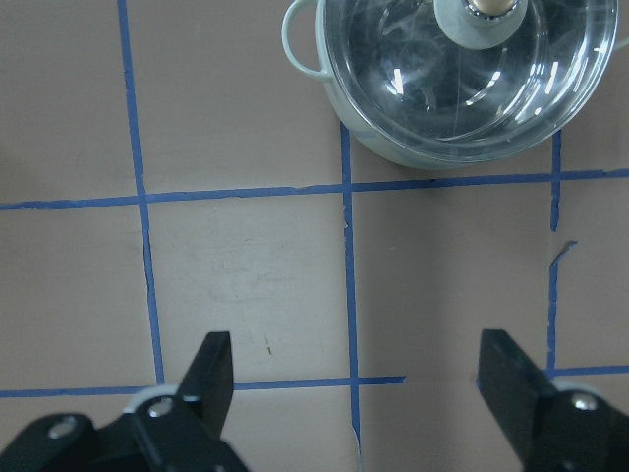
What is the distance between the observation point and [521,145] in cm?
38.5

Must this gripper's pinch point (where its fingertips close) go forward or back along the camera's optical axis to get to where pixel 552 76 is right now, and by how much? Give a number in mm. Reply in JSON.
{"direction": "forward", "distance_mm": 252}

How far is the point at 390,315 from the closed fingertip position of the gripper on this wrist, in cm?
40.4

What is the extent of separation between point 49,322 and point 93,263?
0.312 feet

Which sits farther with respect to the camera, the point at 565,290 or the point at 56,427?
the point at 565,290

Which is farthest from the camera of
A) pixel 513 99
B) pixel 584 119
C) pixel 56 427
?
pixel 584 119

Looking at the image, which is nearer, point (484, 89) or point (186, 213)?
point (484, 89)

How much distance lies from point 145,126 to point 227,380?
17.89 inches

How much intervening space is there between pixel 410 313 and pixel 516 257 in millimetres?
140

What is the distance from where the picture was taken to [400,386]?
1.854 feet

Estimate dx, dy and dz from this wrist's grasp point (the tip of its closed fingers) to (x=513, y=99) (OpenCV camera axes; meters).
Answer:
(0.171, -0.167, 0.280)

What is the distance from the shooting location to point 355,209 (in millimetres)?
535

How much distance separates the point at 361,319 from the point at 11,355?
43.5 centimetres

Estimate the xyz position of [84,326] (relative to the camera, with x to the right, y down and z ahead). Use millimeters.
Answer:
(-291, 113, 561)

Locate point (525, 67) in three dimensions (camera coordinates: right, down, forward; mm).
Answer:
(192, -159, 436)

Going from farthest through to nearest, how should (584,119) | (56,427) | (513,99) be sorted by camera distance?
1. (584,119)
2. (513,99)
3. (56,427)

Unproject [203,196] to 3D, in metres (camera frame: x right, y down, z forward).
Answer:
(-0.138, -0.045, 0.535)

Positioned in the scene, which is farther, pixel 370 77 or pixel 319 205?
pixel 319 205

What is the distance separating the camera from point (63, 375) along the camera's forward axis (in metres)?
0.570

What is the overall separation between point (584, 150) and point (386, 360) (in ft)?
1.093

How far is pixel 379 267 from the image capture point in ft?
1.786

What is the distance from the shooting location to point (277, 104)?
519mm

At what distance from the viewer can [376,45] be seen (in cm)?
45.2

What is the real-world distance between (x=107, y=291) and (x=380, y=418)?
14.51 inches

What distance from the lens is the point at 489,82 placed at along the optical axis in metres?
0.452

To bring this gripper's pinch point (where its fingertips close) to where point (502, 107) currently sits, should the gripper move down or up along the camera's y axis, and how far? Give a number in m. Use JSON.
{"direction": "up", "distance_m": 0.162}

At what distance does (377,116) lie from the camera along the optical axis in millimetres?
388
